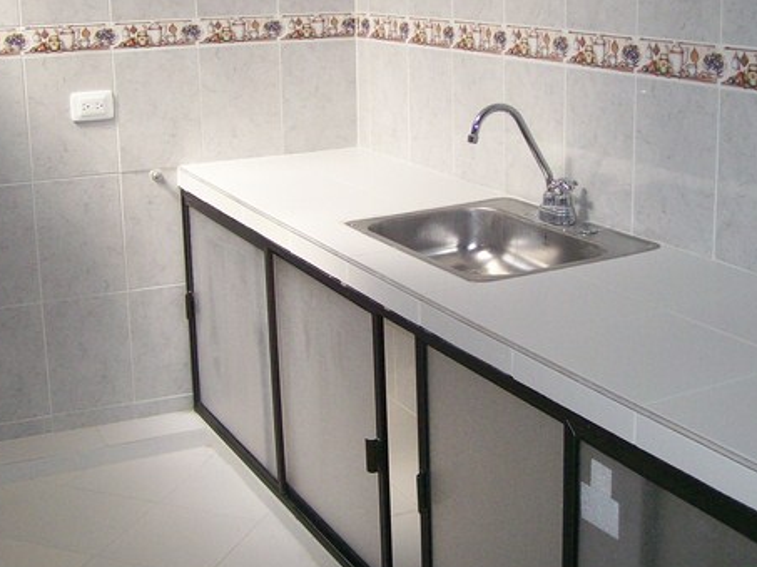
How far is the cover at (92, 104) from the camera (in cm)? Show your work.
Endpoints: (69, 106), (115, 106)
Actual span ≈ 13.0 cm
Span in the image = 115 - 69 = 46 px
Focal length ≈ 1110 px
Distance from the camera = focal length × actual span / span in the image = 1110 × 13.0 / 46 = 313.7 cm
